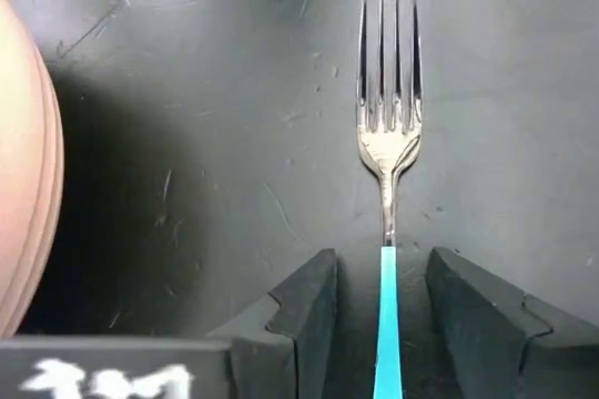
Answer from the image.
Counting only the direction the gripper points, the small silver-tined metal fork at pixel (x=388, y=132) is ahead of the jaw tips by 1.7 cm.
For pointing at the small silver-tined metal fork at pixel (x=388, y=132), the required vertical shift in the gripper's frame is up.
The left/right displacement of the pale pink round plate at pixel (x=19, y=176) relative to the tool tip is 9.3 cm to the left.
